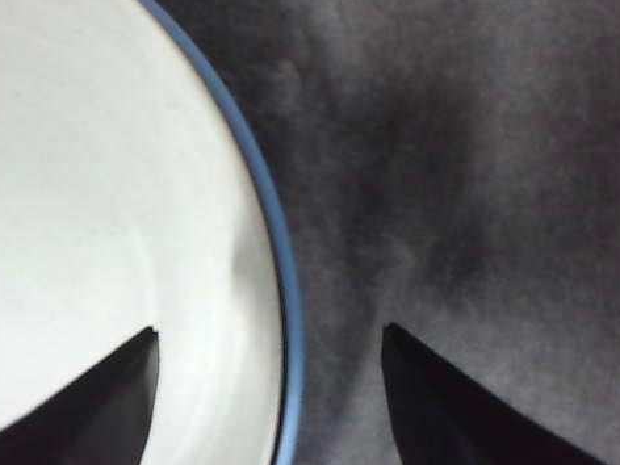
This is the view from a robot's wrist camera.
wrist-cam vertical offset from the gripper axis to the white plate at pixel column 49, row 197 = 0.6 in up.
end effector approach offset of the white plate at pixel column 49, row 197 = 2.0 in.
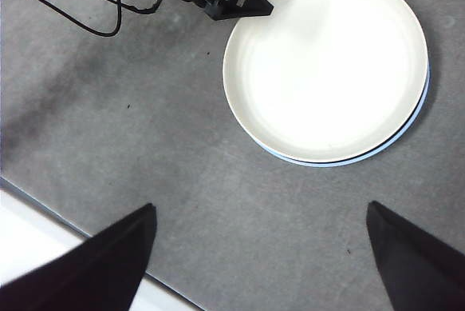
end effector approach offset of the white plate at pixel column 325, row 74 = 11.1 in.
